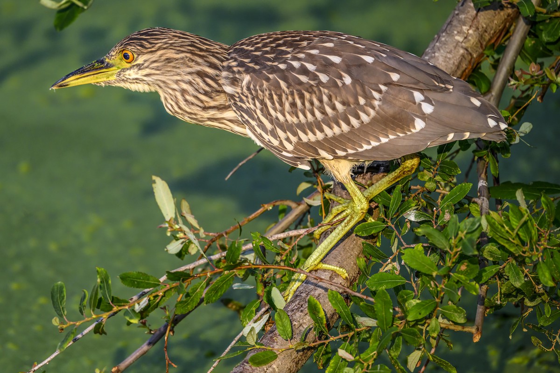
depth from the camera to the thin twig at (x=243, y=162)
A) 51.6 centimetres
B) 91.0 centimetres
B)
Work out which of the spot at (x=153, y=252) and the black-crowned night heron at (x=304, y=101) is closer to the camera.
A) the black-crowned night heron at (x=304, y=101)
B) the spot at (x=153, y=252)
A)
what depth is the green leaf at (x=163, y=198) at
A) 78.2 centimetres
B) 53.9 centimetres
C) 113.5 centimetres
A)
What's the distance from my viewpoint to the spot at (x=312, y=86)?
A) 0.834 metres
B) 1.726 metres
A)
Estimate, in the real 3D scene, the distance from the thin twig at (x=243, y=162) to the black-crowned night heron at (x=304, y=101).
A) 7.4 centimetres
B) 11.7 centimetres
B)
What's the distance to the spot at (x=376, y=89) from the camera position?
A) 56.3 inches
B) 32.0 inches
B)
